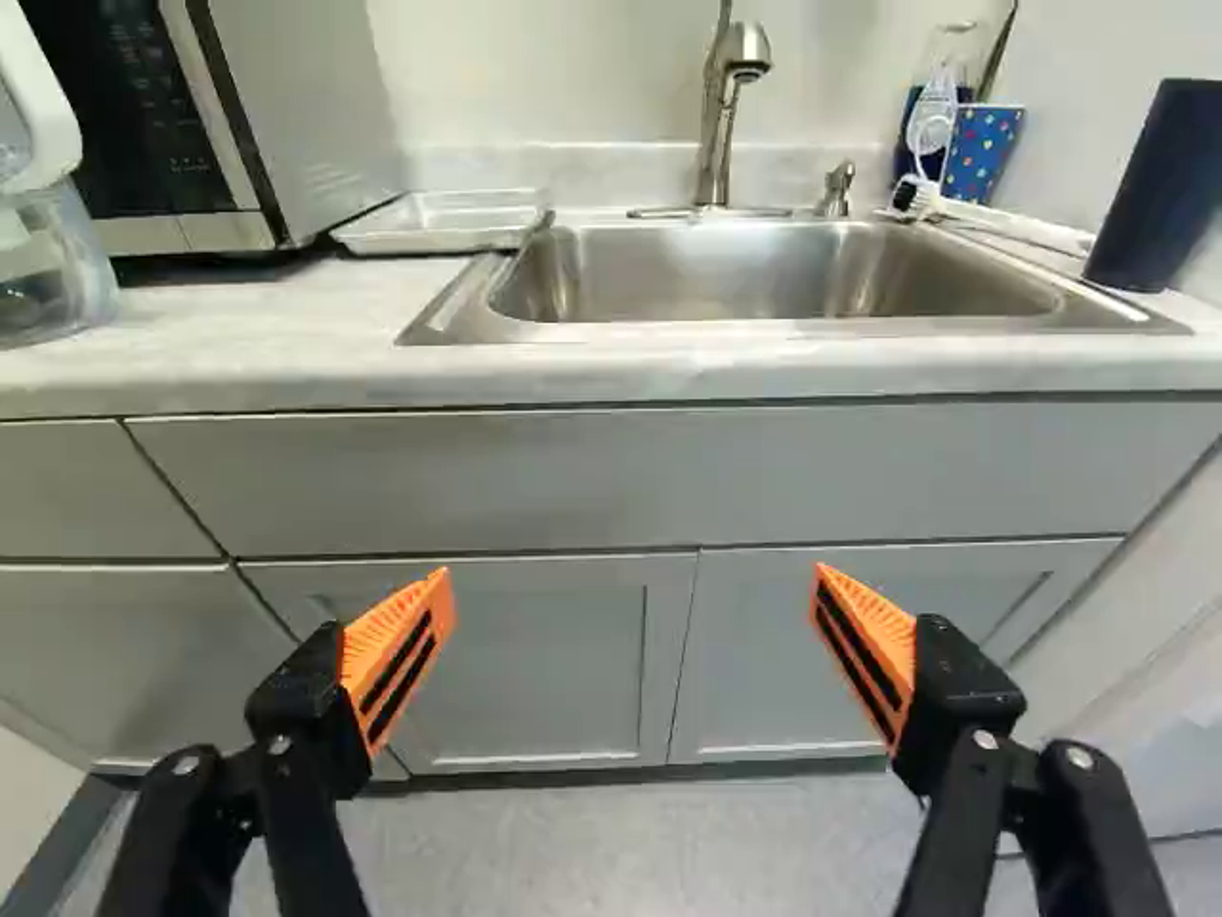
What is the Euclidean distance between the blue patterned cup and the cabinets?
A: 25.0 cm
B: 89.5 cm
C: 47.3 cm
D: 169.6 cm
B: 89.5 cm
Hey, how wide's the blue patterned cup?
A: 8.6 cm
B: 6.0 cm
A: 8.6 cm
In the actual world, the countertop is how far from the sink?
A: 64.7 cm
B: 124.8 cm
A: 64.7 cm
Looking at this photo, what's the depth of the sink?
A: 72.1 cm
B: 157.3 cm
A: 72.1 cm
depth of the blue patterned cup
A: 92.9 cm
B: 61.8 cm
B: 61.8 cm
